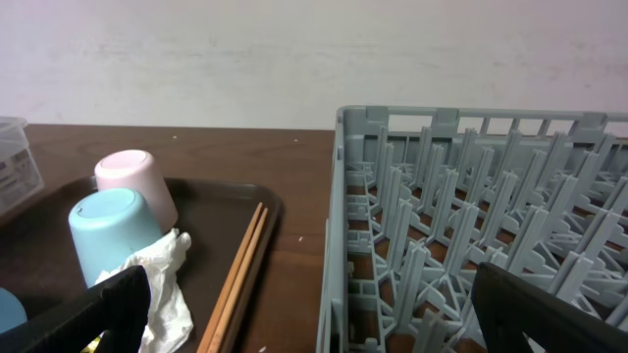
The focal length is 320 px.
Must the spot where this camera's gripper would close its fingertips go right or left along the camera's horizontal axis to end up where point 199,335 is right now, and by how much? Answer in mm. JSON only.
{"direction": "left", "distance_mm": 88}

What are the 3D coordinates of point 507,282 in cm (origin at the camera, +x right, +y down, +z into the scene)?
(4.9, 2.7, 7.8)

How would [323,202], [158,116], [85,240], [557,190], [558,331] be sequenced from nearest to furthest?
1. [558,331]
2. [85,240]
3. [557,190]
4. [323,202]
5. [158,116]

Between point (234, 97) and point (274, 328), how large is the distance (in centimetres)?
44.1

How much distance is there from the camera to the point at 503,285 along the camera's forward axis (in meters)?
0.076

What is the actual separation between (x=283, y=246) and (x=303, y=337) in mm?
106

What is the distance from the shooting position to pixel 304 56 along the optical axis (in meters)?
0.544

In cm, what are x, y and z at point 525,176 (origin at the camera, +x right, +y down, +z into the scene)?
(23.8, 0.1, 35.1)

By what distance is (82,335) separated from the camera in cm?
6.5

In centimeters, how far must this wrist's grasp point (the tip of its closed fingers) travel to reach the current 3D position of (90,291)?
5.6

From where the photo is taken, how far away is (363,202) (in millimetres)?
391

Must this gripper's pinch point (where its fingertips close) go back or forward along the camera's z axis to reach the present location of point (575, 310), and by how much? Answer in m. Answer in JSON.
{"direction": "back", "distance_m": 0.031}

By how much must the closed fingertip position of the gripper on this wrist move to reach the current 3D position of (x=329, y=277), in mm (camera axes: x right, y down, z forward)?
(10, 23, 84)

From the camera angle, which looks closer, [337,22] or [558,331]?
[558,331]

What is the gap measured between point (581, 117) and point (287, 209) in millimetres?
373

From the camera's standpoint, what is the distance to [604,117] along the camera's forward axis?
14.71 inches

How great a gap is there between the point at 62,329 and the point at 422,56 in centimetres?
57.2

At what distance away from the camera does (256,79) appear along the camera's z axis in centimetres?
57.0

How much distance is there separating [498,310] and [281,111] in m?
0.549

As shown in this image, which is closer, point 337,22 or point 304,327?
point 304,327

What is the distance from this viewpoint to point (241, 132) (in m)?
0.602

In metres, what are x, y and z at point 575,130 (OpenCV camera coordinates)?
(0.318, -0.054, 0.379)

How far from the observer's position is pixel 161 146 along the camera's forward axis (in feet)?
1.816

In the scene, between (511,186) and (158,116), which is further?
(158,116)

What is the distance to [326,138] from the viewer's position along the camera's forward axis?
0.577 meters

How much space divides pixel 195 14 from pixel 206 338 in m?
0.495

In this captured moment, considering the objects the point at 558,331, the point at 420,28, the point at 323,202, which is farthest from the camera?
the point at 420,28
